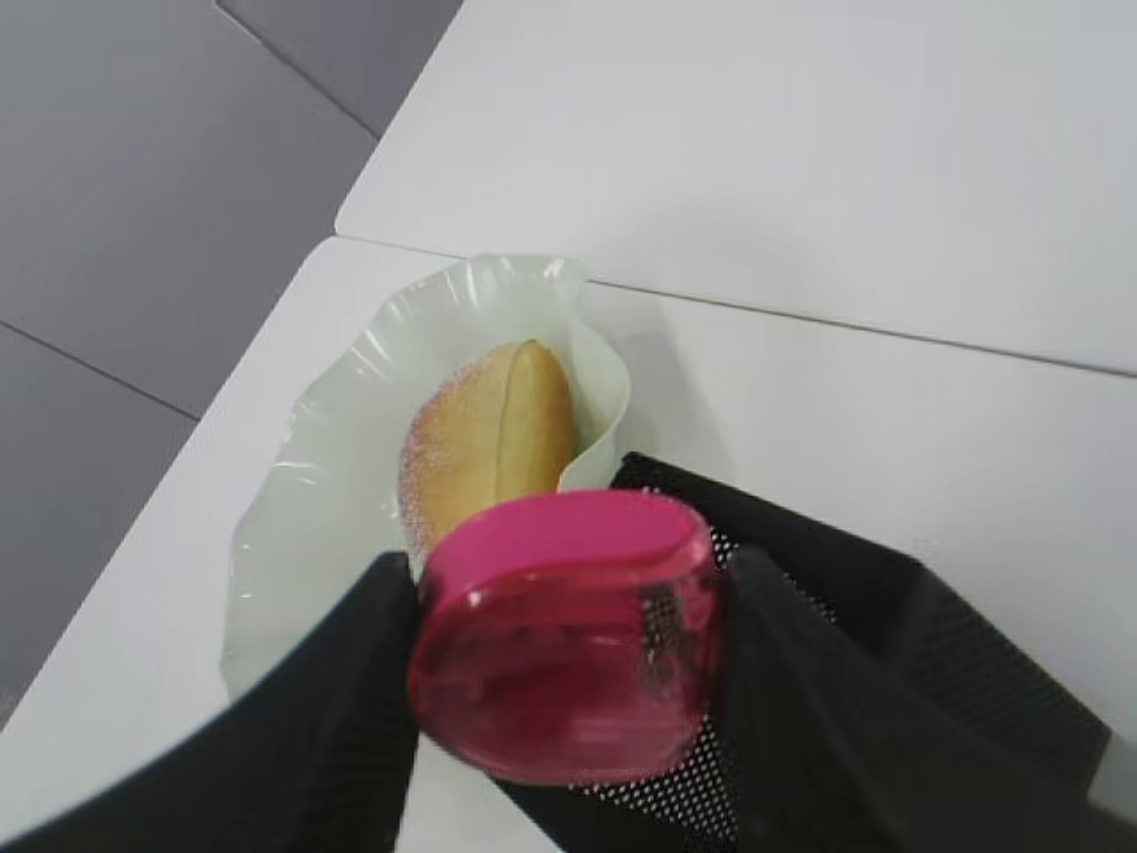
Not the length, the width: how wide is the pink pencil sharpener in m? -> ~0.036 meters.
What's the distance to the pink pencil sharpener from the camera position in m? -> ~0.104 meters.
